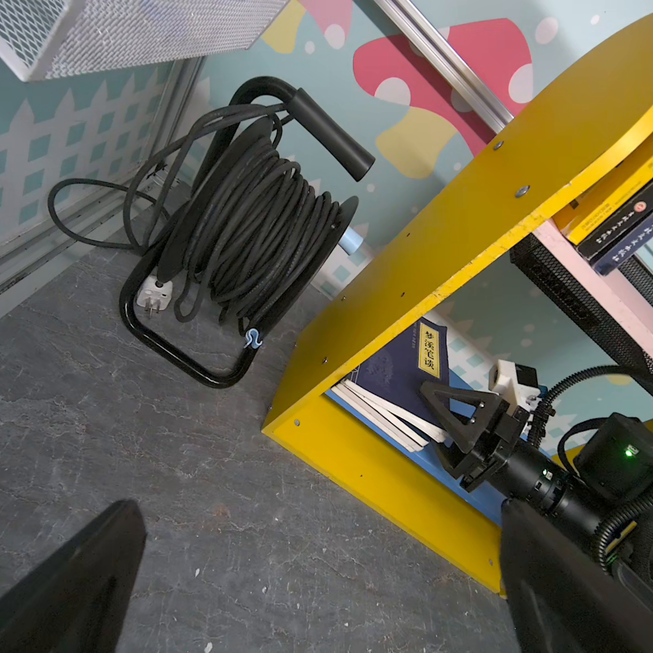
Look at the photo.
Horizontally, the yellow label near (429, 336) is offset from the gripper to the right.
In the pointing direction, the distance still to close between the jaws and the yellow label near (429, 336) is 14.7 inches.
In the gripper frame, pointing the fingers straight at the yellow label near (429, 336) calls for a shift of 6.1 inches to the right and 6.3 inches down.
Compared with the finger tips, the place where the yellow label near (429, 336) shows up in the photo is higher.
